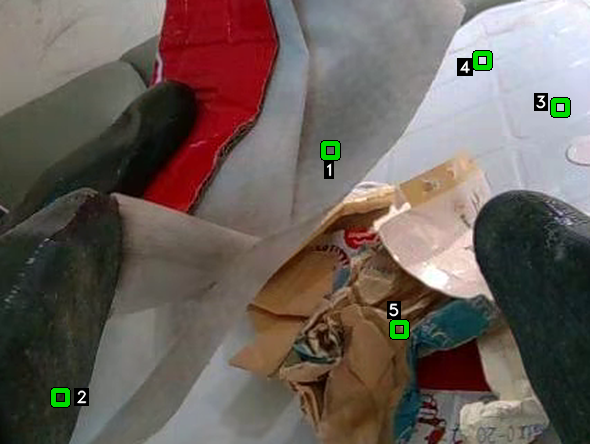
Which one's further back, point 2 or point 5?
point 5

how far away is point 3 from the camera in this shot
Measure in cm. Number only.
46.5

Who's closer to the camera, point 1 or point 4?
point 1

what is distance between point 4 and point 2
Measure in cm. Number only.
66.6

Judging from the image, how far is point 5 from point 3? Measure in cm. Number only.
30.7

